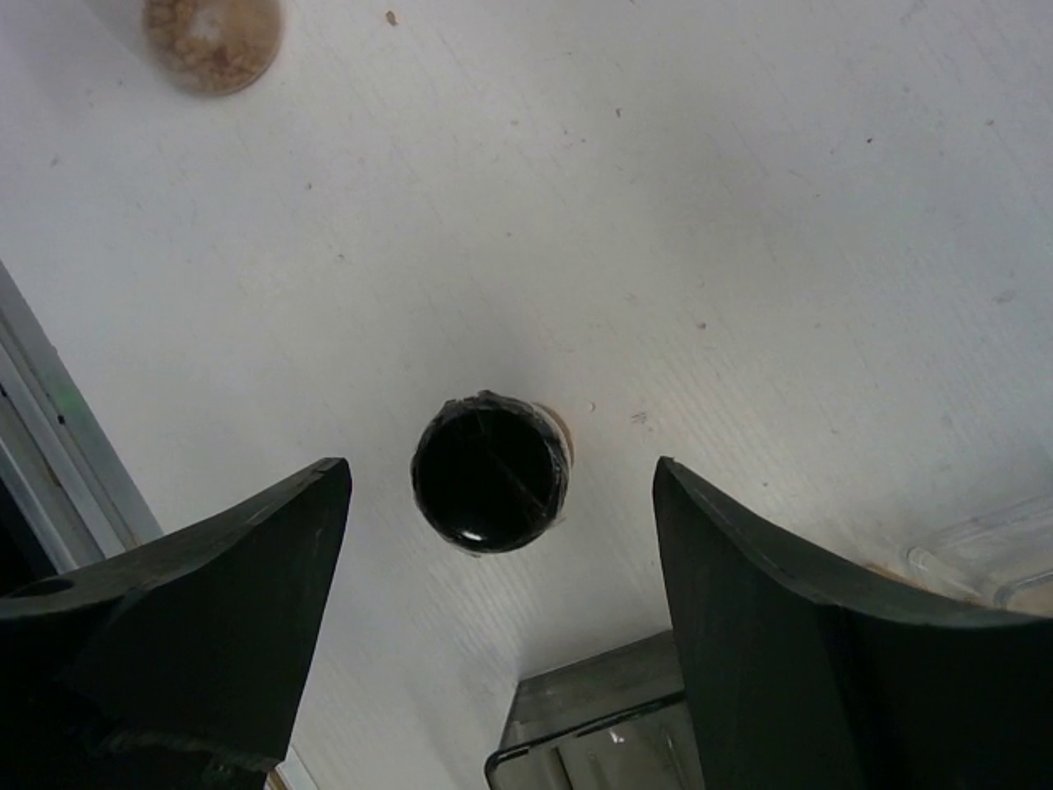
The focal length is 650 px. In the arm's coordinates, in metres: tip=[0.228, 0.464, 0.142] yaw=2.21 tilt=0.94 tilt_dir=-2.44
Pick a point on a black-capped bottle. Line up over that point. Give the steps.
Black-capped bottle: at (489, 481)
Where the gripper would land: (507, 473)
Error right in the image ≈ -0.005 m
Error up in the image ≈ -0.003 m
Image right, in the arm's axes = (cos(yaw), sin(yaw)) = (cos(2.21), sin(2.21)) = (-0.597, 0.803)
Image up, in the arm's axes = (-sin(yaw), cos(yaw)) = (-0.803, -0.597)
Move = error right × image right + error up × image up = -0.005 × (-0.597, 0.803) + (-0.003) × (-0.803, -0.597) = (0.005, -0.002) m
Target = tip + move = (0.228, 0.464) + (0.005, -0.002) = (0.233, 0.462) m
Distance to move = √(0.005² + (-0.002)²) = 0.005 m
Lined up to begin with (within 0.02 m)? 0.005 < 0.02, so yes
